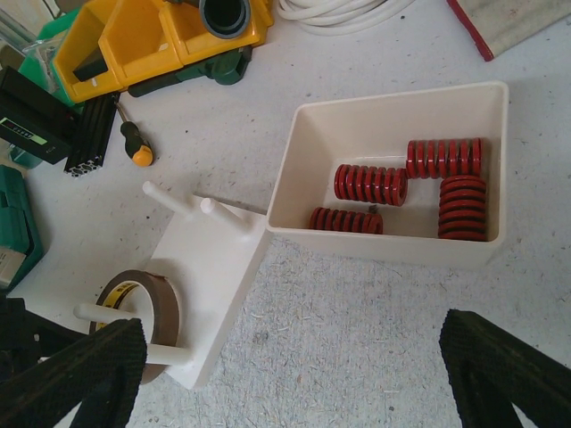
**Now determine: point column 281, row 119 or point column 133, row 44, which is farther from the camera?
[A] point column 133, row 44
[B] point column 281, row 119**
A

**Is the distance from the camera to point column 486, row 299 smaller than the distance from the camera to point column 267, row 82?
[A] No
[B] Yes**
B

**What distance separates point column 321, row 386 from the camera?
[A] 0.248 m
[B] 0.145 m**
A

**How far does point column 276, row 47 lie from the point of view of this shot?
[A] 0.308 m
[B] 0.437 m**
B

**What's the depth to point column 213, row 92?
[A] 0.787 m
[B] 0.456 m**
B

